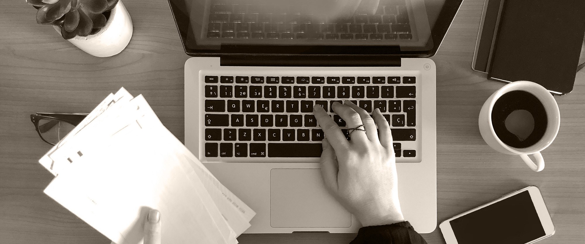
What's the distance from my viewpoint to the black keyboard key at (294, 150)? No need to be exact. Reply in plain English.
The camera is separated from the black keyboard key at (294, 150) by 0.55 metres.
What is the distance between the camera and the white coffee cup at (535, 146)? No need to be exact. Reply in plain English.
The depth at the white coffee cup at (535, 146) is 0.52 metres.
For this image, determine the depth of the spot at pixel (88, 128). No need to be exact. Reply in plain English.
From the viewpoint of this photo, the spot at pixel (88, 128) is 0.47 metres away.
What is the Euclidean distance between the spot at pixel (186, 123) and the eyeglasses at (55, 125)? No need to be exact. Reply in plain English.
The eyeglasses at (55, 125) lie at a distance from the spot at pixel (186, 123) of about 0.18 metres.
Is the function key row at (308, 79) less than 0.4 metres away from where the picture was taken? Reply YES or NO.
NO
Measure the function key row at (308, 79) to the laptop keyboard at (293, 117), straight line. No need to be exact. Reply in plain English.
In the real scene, the function key row at (308, 79) and the laptop keyboard at (293, 117) are separated by 0.05 metres, point to point.
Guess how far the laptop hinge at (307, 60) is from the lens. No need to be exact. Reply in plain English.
In this image, the depth of the laptop hinge at (307, 60) is roughly 0.55 metres.
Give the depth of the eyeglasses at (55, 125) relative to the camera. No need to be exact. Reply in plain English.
Seen from the camera, the eyeglasses at (55, 125) lie at a depth of 0.56 metres.
